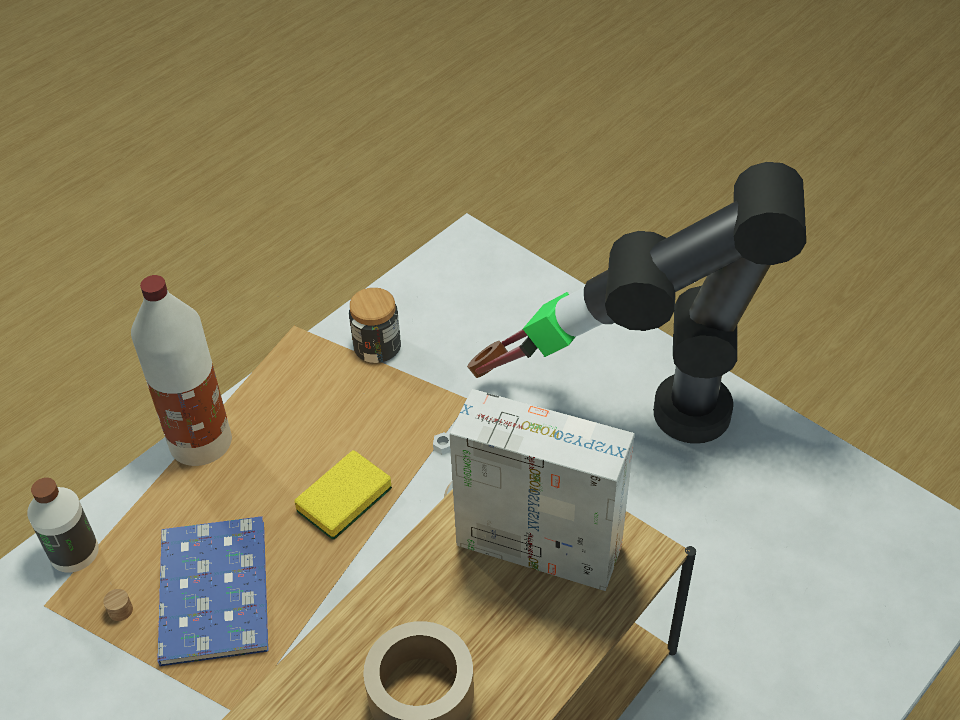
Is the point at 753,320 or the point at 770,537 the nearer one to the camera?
the point at 770,537

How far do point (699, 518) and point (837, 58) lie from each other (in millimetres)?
2654

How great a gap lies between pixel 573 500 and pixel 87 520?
70.4 cm

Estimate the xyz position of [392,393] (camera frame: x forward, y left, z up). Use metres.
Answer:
(1.817, 0.126, -0.048)

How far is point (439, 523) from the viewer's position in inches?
55.17

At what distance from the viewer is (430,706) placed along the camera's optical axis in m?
1.204

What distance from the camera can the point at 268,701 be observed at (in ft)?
4.145

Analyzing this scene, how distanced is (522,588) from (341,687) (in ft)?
0.712

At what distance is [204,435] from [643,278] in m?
0.636

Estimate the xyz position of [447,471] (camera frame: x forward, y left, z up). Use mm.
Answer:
(1724, 45, -153)

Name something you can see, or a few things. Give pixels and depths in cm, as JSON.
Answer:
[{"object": "book", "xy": [212, 591], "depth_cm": 158.8}, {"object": "sponge", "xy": [343, 494], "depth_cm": 166.9}]

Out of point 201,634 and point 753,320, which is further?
point 753,320

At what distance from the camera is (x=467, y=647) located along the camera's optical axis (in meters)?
1.299

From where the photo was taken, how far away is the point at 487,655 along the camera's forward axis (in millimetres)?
1292

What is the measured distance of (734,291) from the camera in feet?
5.077

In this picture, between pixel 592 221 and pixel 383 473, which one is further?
pixel 592 221

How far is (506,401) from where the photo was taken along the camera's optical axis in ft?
4.128

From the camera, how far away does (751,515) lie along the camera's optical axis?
166.5 cm
